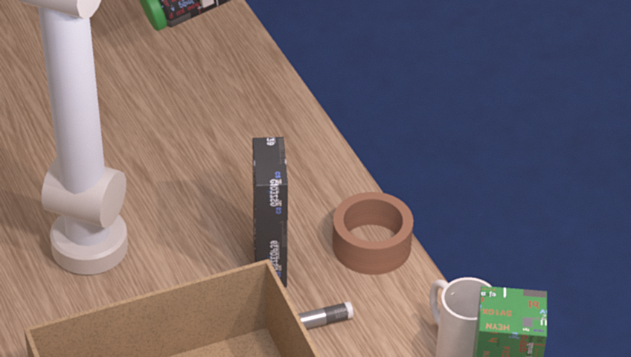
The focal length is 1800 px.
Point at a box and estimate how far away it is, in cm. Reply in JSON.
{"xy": [270, 203], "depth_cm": 216.4}
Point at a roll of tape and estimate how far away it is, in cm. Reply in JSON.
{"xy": [370, 251], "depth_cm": 226.0}
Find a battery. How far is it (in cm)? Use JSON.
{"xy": [327, 314], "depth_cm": 221.4}
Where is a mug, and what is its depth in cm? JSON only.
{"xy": [456, 315], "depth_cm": 209.1}
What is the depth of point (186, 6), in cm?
239.1
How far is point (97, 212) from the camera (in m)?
2.202
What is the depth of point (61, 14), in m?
2.002
